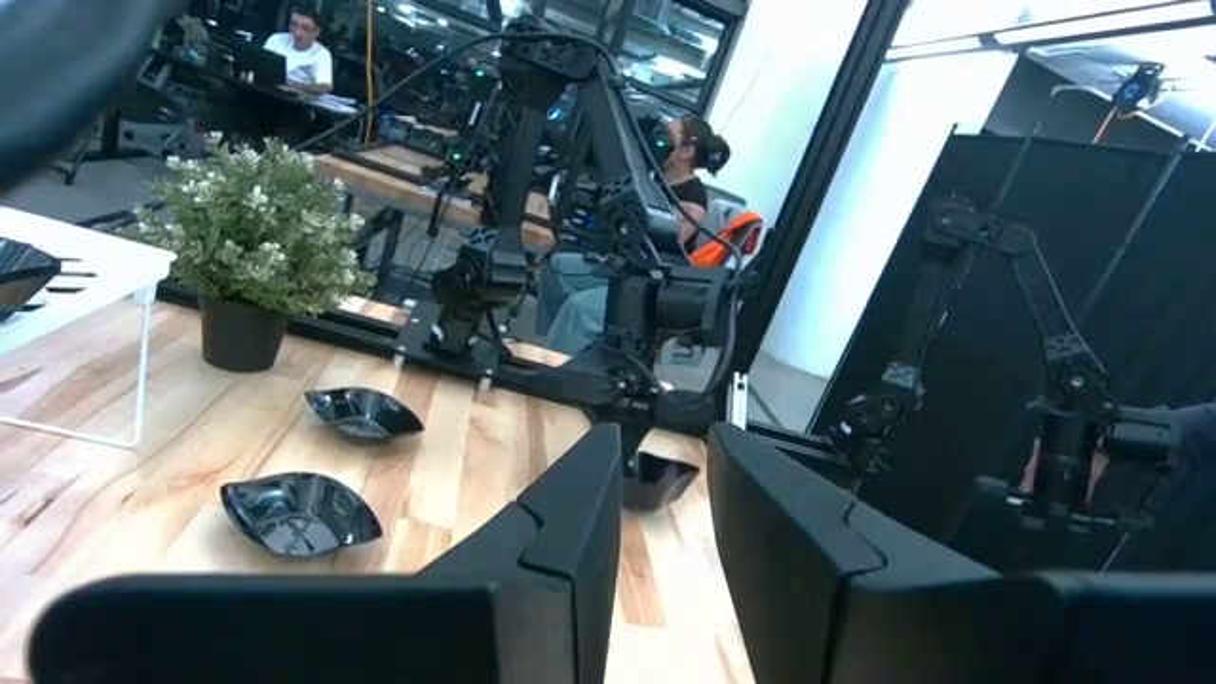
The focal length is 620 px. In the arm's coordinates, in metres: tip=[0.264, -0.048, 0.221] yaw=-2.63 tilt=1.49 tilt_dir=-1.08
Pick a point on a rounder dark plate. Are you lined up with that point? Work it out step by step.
Rounder dark plate: pixel (297, 512)
Where the gripper would land if lowered straight down: below the image
Error right in the image ≈ -0.161 m
Error up in the image ≈ 0.251 m
Image right, in the arm's axes = (cos(yaw), sin(yaw)) = (cos(-2.63), sin(-2.63)) = (-0.872, -0.490)
Image up, in the arm's axes = (-sin(yaw), cos(yaw)) = (0.490, -0.872)
Move = error right × image right + error up × image up = -0.161 × (-0.872, -0.490) + 0.251 × (0.490, -0.872) = (0.263, -0.140) m
New position = tip + move = (0.264, -0.048) + (0.263, -0.140) = (0.527, -0.188) m
Distance to move = √(0.263² + (-0.140)²) = 0.298 m
Lined up (within 0.02 m)? 0.298 ≥ 0.02, so no
